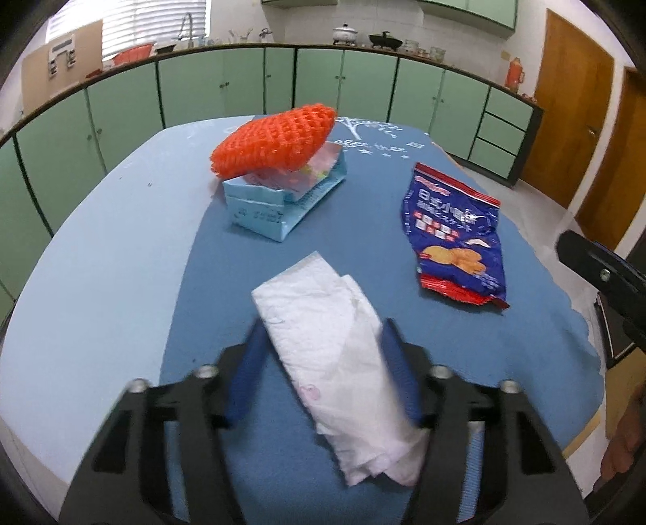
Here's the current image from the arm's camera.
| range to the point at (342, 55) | 59.9 in. |
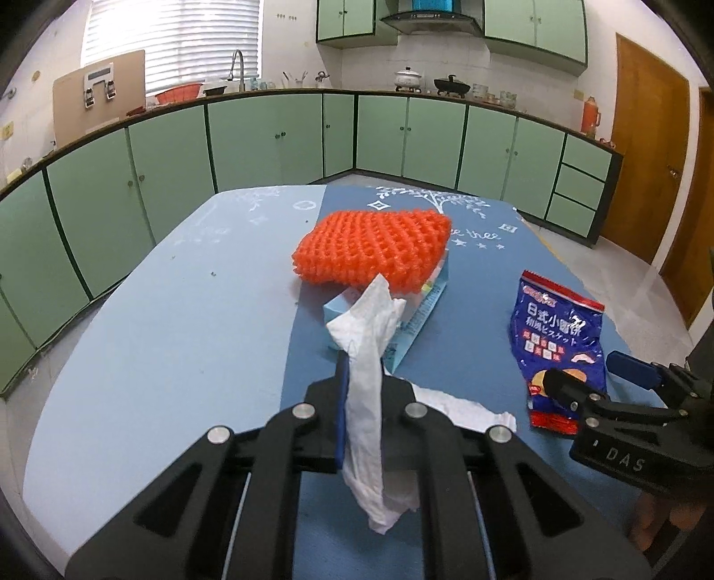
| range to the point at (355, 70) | 86.3 in. |
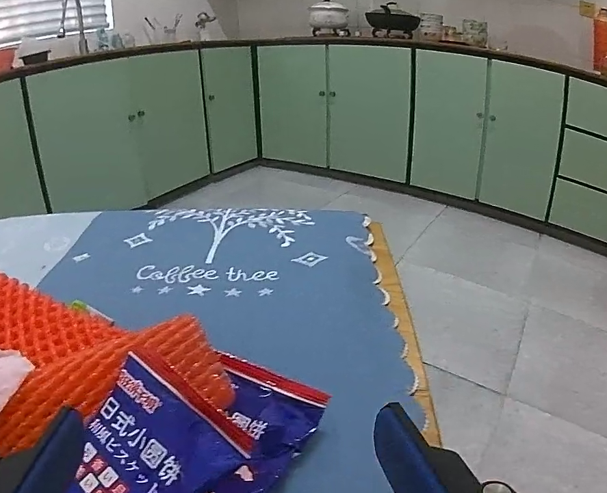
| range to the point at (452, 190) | 78.6 in. |
